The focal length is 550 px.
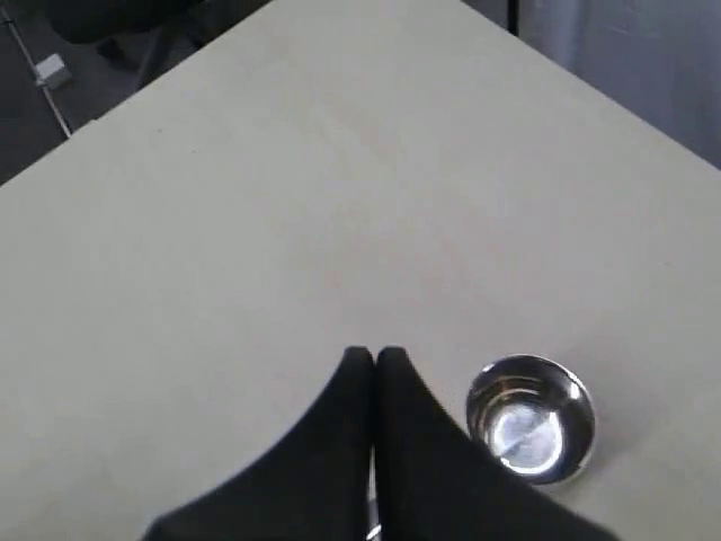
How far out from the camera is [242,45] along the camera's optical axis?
1.973 feet

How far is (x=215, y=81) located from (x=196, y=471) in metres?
0.384

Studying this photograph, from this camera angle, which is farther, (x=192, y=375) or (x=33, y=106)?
(x=33, y=106)

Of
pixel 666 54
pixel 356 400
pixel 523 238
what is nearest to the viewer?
pixel 356 400

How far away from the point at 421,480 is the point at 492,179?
41.0cm

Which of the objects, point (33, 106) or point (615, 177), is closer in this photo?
point (615, 177)

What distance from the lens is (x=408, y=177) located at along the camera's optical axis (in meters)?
0.475

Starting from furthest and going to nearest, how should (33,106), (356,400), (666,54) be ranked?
1. (33,106)
2. (666,54)
3. (356,400)

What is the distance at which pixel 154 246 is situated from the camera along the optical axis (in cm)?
50.3

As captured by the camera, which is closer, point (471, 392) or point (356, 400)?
point (356, 400)

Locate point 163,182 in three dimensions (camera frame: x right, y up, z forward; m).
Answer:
(-0.188, 0.065, 0.537)

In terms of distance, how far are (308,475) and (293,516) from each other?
1.1 centimetres

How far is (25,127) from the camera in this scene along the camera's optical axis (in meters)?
1.810

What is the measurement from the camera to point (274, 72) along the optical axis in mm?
571

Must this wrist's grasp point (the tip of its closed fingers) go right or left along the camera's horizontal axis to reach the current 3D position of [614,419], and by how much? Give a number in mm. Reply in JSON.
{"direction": "right", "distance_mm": 160}

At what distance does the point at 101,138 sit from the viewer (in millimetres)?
585

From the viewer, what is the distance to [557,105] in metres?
0.475

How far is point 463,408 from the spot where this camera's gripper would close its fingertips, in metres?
0.277

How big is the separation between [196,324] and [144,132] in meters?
0.233

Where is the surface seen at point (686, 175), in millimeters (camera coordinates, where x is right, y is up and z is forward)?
(245, 55, 421)

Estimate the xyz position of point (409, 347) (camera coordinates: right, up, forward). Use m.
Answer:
(0.037, -0.072, 0.406)

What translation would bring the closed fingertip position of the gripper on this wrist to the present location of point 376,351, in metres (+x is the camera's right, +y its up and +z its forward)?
(0.011, -0.042, 0.291)

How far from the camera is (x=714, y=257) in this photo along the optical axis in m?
0.388

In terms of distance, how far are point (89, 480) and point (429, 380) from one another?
263 millimetres

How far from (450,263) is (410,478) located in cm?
36.7

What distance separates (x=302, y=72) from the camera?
56.2 centimetres

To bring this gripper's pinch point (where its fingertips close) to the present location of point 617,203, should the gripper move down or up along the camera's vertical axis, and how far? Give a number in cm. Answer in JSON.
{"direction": "up", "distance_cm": 6.8}
